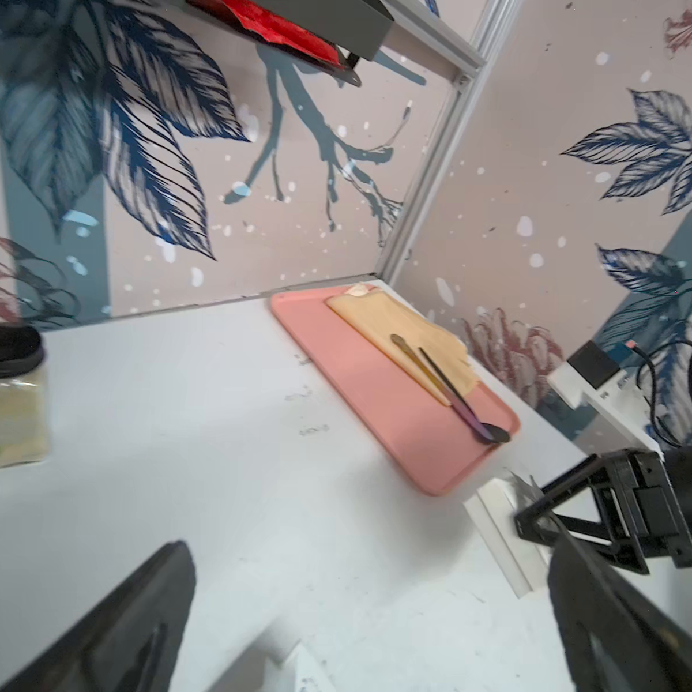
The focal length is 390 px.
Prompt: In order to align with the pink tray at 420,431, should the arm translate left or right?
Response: right

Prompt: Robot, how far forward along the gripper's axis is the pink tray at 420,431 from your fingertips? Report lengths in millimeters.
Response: 358

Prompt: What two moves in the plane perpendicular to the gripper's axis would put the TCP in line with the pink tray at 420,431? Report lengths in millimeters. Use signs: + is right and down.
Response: 69, 257

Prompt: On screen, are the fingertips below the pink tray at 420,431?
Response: yes

